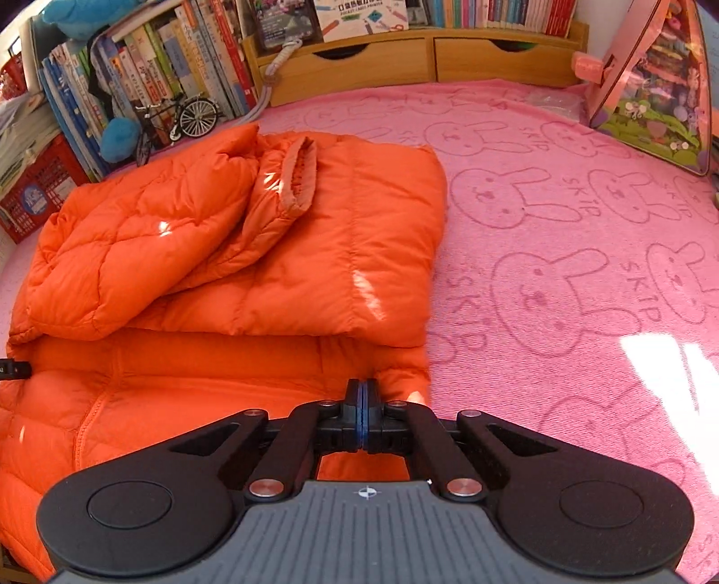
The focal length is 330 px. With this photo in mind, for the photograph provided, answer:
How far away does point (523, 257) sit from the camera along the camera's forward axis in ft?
0.690

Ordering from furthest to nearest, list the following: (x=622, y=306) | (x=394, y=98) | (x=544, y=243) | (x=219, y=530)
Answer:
(x=394, y=98) > (x=544, y=243) > (x=622, y=306) > (x=219, y=530)

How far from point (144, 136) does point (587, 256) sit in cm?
60.1

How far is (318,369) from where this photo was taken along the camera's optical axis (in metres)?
0.165

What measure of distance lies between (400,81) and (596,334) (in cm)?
40.8

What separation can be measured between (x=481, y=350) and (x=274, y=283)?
0.118 meters

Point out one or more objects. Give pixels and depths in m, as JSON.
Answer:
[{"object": "orange jacket", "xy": [234, 279], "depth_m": 0.183}, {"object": "pink blanket", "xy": [562, 252], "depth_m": 0.208}]

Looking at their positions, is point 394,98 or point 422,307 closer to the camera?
point 422,307

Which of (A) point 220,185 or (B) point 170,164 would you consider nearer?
(A) point 220,185

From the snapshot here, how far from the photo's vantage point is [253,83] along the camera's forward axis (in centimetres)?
38.5

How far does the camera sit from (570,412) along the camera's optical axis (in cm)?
15.0

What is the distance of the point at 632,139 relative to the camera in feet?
0.878

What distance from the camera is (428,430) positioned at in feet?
0.267

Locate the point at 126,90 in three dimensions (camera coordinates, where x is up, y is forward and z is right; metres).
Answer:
(0.357, 0.352, -0.393)

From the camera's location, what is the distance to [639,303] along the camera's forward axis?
0.176 metres

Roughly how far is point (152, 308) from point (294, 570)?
19.7 centimetres

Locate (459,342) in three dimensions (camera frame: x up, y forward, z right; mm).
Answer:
(-19, 184, 52)

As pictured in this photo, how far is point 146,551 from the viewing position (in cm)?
3.3
